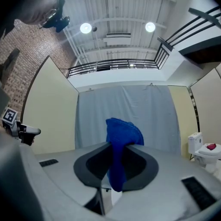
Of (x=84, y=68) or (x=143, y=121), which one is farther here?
(x=84, y=68)

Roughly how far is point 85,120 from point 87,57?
15.512 ft

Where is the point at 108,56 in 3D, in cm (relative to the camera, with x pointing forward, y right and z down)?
(364.0, -21.0, -366.9)

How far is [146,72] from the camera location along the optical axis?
189.8cm

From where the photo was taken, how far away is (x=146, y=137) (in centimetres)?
86.0

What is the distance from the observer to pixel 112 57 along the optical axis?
3753mm

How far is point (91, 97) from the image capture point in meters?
1.167

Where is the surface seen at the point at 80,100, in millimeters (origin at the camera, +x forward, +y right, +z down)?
(1195, -586, -183)

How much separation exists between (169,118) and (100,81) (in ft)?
6.775

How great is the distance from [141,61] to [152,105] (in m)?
2.587

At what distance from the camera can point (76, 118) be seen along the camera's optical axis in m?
1.109

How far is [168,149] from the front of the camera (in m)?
0.761

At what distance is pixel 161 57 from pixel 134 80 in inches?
70.86

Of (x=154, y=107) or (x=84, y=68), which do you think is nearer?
(x=154, y=107)

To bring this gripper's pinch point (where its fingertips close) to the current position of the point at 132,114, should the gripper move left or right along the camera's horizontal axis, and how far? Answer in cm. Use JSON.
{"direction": "right", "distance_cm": 34.4}

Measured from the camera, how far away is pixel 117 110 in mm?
1025

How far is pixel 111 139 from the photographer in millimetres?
101

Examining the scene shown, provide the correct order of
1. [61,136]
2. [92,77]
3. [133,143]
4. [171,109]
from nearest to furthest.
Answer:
[133,143] < [61,136] < [171,109] < [92,77]

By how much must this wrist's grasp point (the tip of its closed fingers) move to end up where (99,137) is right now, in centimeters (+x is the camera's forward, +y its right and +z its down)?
(85.9, -17.9, 37.4)

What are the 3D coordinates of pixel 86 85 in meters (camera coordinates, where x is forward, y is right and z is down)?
(2.016, -0.815, -0.825)

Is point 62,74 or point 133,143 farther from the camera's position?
point 62,74

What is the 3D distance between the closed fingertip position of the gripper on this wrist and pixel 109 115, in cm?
91.9

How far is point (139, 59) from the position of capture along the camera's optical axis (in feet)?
7.587

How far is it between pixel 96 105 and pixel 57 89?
0.633 metres

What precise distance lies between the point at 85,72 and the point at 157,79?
2.833 metres

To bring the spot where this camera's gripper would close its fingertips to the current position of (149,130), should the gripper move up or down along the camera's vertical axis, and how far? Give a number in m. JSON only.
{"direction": "down", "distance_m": 0.274}

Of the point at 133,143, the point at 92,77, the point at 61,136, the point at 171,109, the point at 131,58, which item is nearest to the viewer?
the point at 133,143
